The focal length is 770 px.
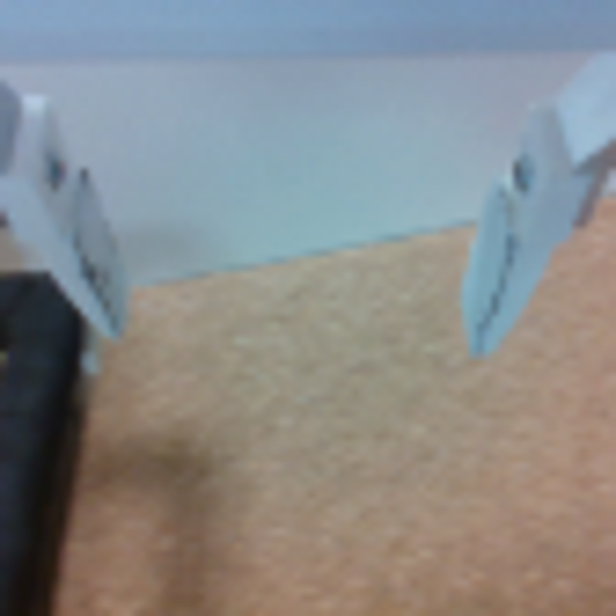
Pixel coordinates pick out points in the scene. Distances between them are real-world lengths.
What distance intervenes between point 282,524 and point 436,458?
0.104 m

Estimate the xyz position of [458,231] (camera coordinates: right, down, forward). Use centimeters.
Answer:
(11.1, -6.1, 59.8)

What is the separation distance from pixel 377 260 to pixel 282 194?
91 mm

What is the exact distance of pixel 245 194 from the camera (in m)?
0.564

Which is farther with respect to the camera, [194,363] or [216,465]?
[194,363]

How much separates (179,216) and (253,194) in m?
0.057

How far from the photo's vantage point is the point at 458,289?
1.839 ft

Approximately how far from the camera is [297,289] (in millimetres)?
594

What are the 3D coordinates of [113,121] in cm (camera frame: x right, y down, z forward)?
(-13.4, -12.6, 51.7)

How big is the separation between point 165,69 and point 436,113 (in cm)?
18.4

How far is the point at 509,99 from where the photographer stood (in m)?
0.528

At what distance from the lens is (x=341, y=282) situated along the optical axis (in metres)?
0.589

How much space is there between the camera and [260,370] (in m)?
0.554

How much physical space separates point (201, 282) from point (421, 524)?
10.53 inches

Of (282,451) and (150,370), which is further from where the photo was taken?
(150,370)

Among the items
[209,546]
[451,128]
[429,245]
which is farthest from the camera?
[429,245]

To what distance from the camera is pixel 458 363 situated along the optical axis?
0.520 meters

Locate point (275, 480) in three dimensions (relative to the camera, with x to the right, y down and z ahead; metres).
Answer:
(-0.026, 0.111, 0.500)

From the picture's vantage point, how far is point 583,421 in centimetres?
47.5

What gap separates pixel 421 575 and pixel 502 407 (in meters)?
0.118

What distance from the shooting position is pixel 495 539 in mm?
446

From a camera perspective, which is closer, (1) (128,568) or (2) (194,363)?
(1) (128,568)

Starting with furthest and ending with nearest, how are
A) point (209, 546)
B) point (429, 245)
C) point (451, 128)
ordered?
point (429, 245) > point (451, 128) > point (209, 546)
